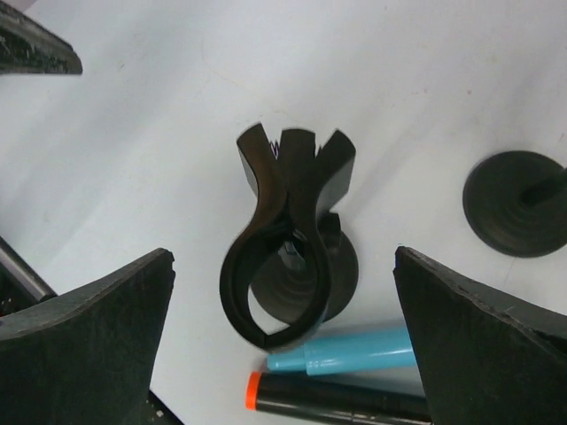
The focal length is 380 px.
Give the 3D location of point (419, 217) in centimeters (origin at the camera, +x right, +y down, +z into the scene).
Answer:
(13.9, 0.5, 38.9)

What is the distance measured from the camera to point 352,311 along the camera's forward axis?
14.58 inches

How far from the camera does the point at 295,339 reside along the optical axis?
0.475 feet

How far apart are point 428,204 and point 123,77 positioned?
0.384 metres

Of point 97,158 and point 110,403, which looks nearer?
point 110,403

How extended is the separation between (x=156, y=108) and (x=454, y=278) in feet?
1.367

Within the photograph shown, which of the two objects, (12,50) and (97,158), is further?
(97,158)

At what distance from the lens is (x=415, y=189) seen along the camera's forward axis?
1.300 feet

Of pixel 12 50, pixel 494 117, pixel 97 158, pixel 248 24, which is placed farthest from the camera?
pixel 248 24

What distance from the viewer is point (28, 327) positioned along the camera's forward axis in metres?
0.072

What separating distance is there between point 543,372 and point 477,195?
0.349 meters

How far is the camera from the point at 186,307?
385mm

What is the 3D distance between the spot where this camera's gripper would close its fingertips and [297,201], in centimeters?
2.5

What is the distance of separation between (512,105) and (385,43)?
15.6cm

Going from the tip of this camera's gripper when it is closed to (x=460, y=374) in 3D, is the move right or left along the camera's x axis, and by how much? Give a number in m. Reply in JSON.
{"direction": "right", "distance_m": 0.045}

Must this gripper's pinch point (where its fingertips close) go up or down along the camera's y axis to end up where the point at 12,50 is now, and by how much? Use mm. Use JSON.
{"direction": "up", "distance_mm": 83}

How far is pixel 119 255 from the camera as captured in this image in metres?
0.405

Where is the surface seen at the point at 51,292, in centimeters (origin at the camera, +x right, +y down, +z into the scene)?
(-24.7, 8.6, 40.3)

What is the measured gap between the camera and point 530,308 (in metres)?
0.089

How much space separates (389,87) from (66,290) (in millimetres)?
416

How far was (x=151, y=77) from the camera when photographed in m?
0.459

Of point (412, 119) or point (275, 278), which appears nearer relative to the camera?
point (275, 278)

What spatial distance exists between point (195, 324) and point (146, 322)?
0.899ft

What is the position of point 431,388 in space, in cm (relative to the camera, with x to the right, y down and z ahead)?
(4.4, 5.3, 11.4)

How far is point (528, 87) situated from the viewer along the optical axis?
1.365ft

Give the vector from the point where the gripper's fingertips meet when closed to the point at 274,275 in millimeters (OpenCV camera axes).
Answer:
(-9, 44, 224)

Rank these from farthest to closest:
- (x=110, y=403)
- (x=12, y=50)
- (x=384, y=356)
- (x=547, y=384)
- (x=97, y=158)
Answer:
(x=97, y=158)
(x=384, y=356)
(x=12, y=50)
(x=110, y=403)
(x=547, y=384)
